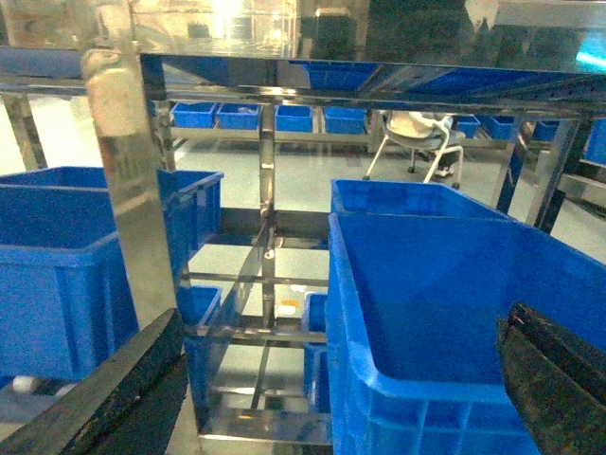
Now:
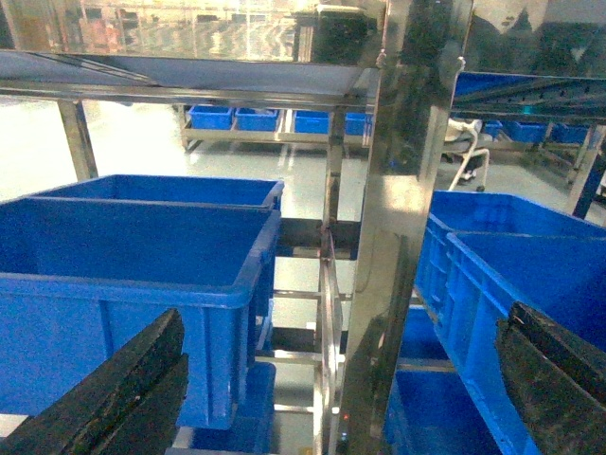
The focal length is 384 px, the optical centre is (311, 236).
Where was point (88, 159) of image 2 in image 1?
[35, 151]
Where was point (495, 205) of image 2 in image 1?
[426, 194]
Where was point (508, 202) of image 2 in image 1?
[439, 192]
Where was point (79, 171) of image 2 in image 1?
[27, 161]
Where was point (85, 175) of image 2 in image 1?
[33, 166]
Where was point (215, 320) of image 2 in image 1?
[70, 279]
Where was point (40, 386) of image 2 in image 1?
out of view
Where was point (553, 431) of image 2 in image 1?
on the gripper
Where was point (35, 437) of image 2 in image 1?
on the gripper
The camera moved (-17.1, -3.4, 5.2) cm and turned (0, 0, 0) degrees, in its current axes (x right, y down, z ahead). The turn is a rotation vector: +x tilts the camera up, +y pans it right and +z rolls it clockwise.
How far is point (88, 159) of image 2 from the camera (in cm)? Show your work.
Same point in image 1: (35, 151)
Lens distortion: small
With the camera's turn undone = (35, 151) rotated by (0, 0, 0) degrees = (35, 151)
Parallax in x = 35 - 88 = -53 px
Pixels from centre = 35 - 311 = -276 px
Depth = (focal length * move right - pixels from centre * move ahead) / parallax = (384 * (-17.1) - (-276) * 5.2) / (-53) = (-6566.4 - (-1435.2)) / (-53) = -5131.2 / (-53) = 96.8 cm
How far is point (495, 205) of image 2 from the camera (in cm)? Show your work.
Same point in image 1: (426, 194)
Lens distortion: small
With the camera's turn undone = (426, 194) rotated by (0, 0, 0) degrees = (426, 194)
Parallax in x = 426 - 495 = -69 px
Pixels from centre = 426 - 311 = 115 px
Depth = (focal length * move right - pixels from centre * move ahead) / parallax = (384 * (-17.1) - 115 * 5.2) / (-69) = (-6566.4 - 598) / (-69) = -7164.4 / (-69) = 103.8 cm
